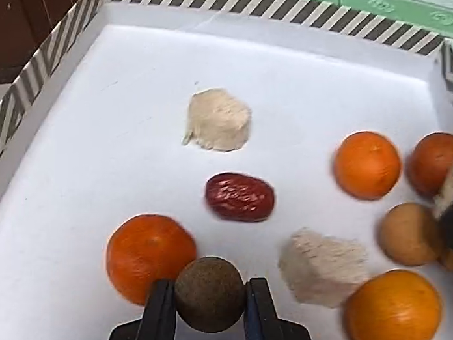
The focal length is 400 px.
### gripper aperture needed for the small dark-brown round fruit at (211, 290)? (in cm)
2.0 centimeters

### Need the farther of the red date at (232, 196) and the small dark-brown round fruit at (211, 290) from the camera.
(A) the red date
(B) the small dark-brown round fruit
A

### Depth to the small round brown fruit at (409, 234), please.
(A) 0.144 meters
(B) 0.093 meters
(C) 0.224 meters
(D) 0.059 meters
A

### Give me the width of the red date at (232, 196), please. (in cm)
1.9 centimeters

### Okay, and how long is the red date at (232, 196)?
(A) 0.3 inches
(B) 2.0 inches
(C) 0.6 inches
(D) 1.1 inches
D

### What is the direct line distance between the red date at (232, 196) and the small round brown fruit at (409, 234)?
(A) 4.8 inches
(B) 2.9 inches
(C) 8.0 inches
B

